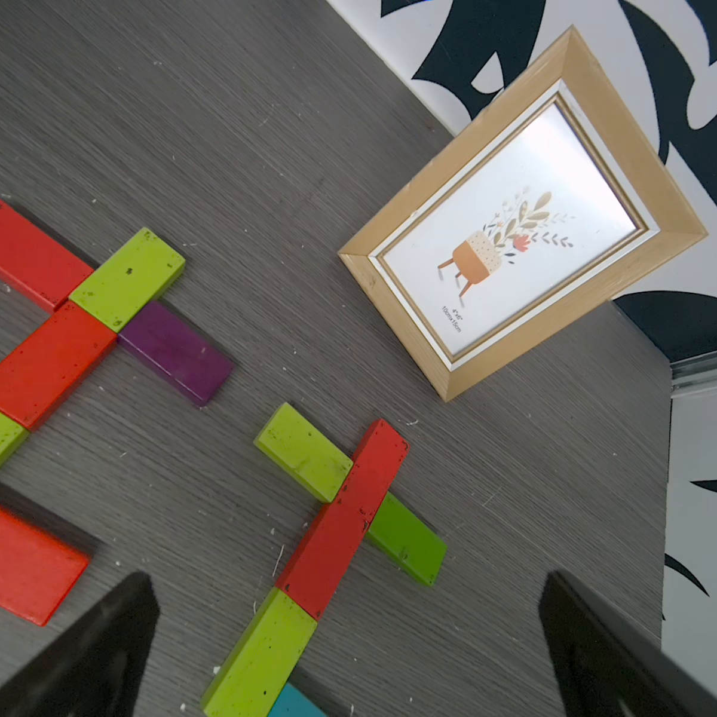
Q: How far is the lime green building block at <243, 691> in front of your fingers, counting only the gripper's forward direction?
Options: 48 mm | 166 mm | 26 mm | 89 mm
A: 48 mm
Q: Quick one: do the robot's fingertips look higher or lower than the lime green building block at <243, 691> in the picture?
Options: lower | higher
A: higher
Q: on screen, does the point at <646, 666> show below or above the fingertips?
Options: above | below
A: below
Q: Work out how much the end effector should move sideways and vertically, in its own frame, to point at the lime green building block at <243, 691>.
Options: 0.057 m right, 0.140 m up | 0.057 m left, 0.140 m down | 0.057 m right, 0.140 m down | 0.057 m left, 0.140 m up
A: 0.057 m left, 0.140 m down
